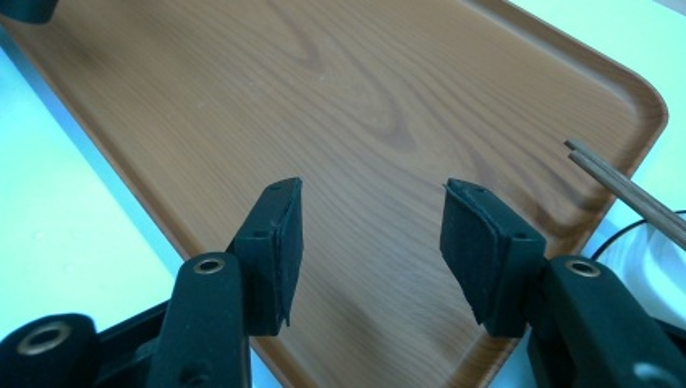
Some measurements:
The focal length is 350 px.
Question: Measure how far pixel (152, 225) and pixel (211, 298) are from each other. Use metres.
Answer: It's about 0.113 m.

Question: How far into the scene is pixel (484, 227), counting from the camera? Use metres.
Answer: It's roughly 0.079 m from the lens.

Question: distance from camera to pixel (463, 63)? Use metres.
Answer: 0.224 m or so.

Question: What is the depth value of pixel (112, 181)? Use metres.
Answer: That's 0.164 m.

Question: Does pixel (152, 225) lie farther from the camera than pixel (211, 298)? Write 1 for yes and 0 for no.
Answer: 1

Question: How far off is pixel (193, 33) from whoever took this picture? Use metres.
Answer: I'd estimate 0.220 m.

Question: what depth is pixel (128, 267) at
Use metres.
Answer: I'd estimate 0.145 m.

